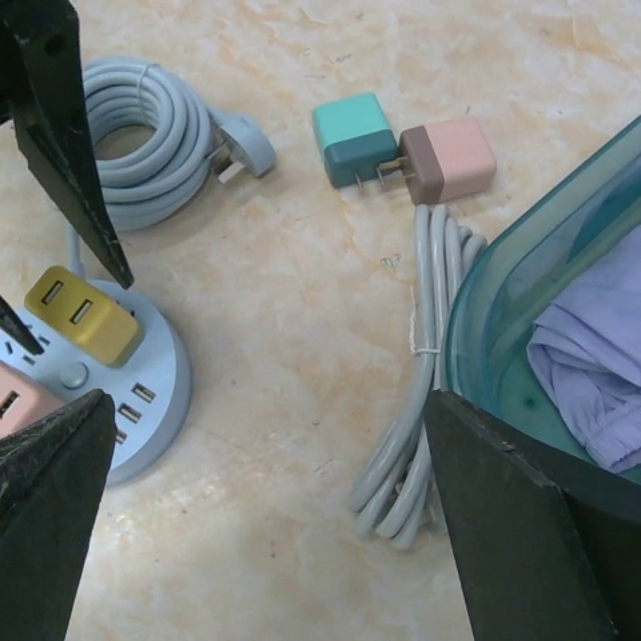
Pulling the yellow plug seen at (80, 315) toward the side edge of the photo it's closest to: right or left?

Left

If a scanner swept across the photo starting from its left edge, which would it reach first, the socket or the pink plug seen at (2, 394)?

The pink plug

Which way would a fan aimed from the pink plug seen at (2, 394) at the socket push the air, right or left as seen by the camera?

Right

Suppose the arm on whichever side of the frame is closer handles the yellow plug seen at (80, 315). Is that the right-side arm?

No

